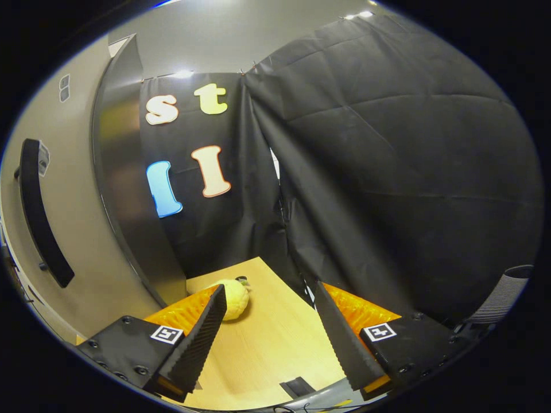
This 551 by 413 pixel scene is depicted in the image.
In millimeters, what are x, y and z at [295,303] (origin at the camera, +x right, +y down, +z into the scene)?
(65, 339, 491)

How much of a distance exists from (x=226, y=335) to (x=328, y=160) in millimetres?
738

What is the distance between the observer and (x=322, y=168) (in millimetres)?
675

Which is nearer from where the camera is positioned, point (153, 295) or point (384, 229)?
point (153, 295)

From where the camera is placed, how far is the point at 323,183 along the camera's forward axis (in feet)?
2.262

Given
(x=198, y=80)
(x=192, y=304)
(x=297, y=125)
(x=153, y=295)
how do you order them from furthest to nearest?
(x=198, y=80) → (x=297, y=125) → (x=153, y=295) → (x=192, y=304)

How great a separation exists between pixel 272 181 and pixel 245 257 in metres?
0.517

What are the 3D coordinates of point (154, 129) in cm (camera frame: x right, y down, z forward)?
(-59.9, -44.6, 69.4)

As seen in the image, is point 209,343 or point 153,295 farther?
point 153,295

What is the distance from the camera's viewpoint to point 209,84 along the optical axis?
0.862 metres

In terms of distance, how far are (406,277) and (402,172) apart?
38.8 cm

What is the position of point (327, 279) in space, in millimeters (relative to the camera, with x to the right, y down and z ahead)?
(234, 368, 736)

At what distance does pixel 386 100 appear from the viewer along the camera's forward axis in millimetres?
379

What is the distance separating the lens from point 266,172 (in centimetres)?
96.7

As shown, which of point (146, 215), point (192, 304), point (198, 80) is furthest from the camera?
point (198, 80)

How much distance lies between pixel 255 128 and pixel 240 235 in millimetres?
707

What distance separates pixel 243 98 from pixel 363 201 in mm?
1006

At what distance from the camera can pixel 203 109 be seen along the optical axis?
853 mm

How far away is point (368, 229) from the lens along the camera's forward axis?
56.3 cm

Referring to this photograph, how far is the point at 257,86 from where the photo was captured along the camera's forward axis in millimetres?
867

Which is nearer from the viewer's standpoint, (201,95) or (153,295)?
(153,295)

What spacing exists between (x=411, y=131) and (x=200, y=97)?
42.23 inches

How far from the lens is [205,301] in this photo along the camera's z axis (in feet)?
0.348
